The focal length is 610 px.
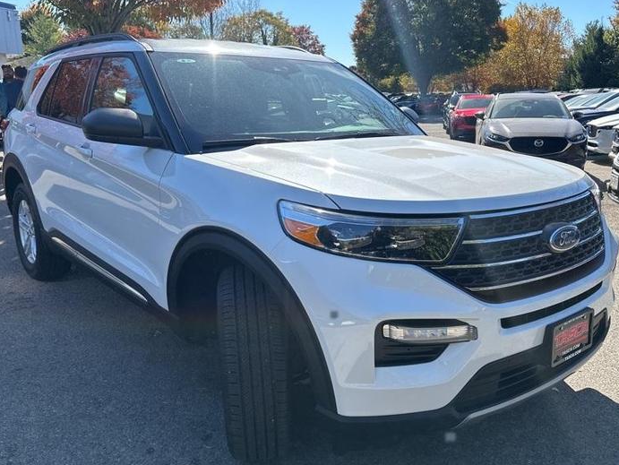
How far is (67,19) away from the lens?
1241 cm

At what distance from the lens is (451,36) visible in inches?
1729

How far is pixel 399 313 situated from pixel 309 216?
1.55 feet

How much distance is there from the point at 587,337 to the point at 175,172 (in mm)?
1964

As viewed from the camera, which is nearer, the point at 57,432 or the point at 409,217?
the point at 409,217

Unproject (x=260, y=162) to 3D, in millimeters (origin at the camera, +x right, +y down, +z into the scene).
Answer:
(-211, -301, 2664)

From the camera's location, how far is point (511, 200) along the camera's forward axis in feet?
7.58

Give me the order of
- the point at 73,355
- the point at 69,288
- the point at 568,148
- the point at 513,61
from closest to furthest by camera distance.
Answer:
1. the point at 73,355
2. the point at 69,288
3. the point at 568,148
4. the point at 513,61

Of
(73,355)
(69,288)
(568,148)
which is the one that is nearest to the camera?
(73,355)

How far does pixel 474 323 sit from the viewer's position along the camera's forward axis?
2.16 meters

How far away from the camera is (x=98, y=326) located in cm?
430

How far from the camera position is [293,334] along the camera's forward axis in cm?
236

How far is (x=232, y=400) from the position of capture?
96.1 inches

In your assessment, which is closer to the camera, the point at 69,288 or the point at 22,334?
the point at 22,334

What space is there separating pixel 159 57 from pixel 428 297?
2.13 metres

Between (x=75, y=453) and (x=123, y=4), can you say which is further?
(x=123, y=4)

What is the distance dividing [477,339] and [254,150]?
1.38 m

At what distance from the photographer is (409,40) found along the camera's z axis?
45.5 metres

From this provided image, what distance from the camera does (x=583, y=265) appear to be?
2.60 m

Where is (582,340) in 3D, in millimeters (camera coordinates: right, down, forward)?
(1165, 458, 2578)

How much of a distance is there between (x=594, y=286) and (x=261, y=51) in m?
2.42

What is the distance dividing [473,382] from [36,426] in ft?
7.07

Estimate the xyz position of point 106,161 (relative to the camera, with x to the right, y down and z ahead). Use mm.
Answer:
(-1133, -394, 3472)
